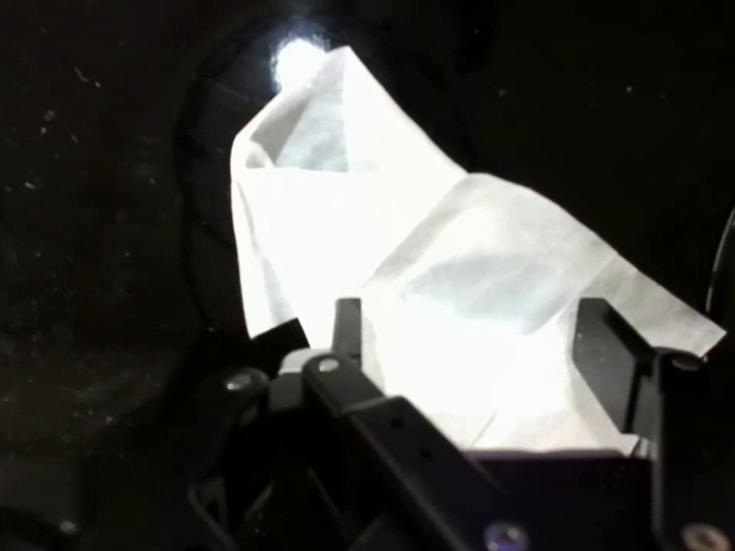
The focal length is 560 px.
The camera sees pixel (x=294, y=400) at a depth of 4.4 in.
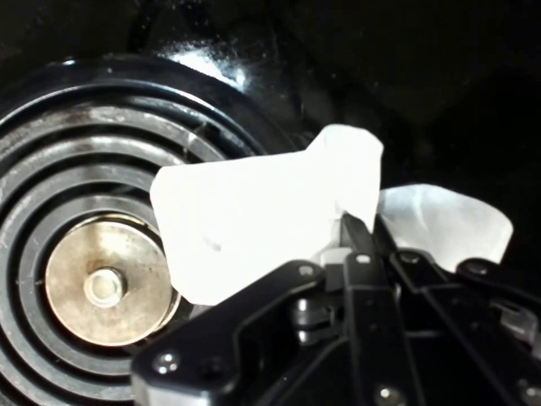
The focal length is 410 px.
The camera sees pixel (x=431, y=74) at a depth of 6.6 in.
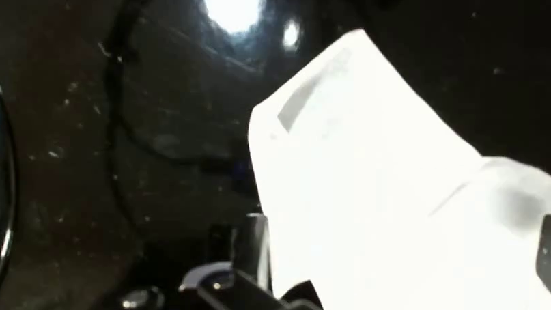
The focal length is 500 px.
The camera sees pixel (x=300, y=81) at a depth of 6.9 in.
